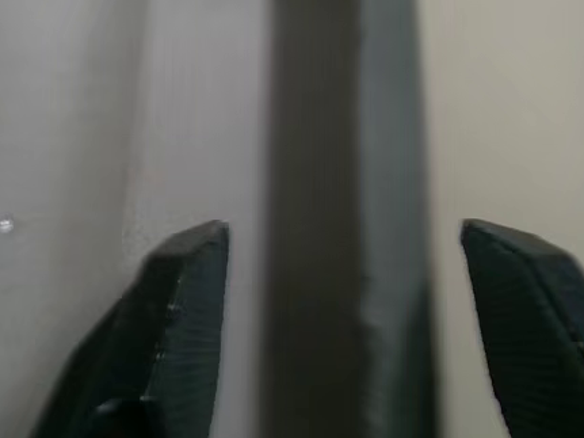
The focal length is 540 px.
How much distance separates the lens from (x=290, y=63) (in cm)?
12.8

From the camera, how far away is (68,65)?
0.124 meters

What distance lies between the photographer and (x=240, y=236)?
0.373 feet

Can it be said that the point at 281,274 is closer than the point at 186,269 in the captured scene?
No

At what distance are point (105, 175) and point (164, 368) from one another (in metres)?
0.064

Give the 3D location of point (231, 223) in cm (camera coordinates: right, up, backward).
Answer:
(-1.3, -0.1, -11.4)

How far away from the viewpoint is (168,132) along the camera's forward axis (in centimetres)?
11.9

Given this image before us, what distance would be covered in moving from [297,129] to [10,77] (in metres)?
0.066

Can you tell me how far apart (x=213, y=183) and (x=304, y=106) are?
2.9 cm

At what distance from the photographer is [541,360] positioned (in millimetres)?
70

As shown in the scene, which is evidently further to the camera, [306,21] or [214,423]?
[306,21]

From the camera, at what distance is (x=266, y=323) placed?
0.107 metres

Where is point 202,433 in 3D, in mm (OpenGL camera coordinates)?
(-13, -31, -78)

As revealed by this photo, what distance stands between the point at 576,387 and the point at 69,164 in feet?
0.338

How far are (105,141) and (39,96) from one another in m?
0.019

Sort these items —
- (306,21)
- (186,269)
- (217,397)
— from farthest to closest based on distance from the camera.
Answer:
(306,21)
(217,397)
(186,269)

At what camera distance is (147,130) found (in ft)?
0.390

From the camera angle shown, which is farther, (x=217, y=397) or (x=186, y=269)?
(x=217, y=397)

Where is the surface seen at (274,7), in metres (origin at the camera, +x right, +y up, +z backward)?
(-0.004, 0.053, -0.132)

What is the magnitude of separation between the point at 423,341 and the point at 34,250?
80mm

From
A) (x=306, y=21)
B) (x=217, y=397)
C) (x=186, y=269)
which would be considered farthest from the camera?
(x=306, y=21)

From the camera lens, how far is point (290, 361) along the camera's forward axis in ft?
0.341

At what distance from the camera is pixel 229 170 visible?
0.386ft
